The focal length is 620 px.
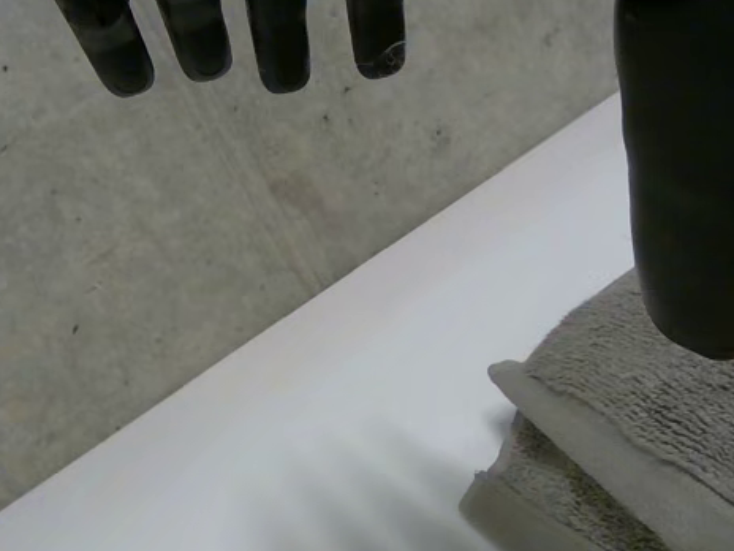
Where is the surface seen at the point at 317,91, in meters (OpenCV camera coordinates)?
(-0.051, -0.191, 0.636)

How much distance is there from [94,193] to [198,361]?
183mm

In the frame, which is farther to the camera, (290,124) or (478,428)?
(290,124)

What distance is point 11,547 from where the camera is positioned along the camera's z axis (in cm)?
47.0

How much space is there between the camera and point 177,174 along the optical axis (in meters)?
0.587

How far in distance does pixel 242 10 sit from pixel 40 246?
28.8cm

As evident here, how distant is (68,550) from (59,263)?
0.244 metres

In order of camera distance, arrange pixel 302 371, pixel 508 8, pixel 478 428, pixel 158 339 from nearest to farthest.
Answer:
pixel 478 428 < pixel 302 371 < pixel 158 339 < pixel 508 8

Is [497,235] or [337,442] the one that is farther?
[497,235]

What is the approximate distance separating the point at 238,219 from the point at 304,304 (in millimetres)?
109

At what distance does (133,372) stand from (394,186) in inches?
12.78

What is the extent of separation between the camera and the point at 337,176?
2.141 ft

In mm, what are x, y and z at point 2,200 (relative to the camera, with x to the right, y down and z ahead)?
(-308, -64, 530)

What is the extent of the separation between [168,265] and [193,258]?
24mm

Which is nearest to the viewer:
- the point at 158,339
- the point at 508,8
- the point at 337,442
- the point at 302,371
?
the point at 337,442

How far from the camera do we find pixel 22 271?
0.542 metres

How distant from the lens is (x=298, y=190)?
637mm

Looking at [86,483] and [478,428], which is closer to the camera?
[478,428]

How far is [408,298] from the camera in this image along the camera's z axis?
506mm

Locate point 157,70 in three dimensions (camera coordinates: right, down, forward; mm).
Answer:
(-193, -190, 571)

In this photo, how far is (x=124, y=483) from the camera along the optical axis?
47.3cm

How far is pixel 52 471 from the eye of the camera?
0.564m

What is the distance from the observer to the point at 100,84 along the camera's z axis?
55.3 cm
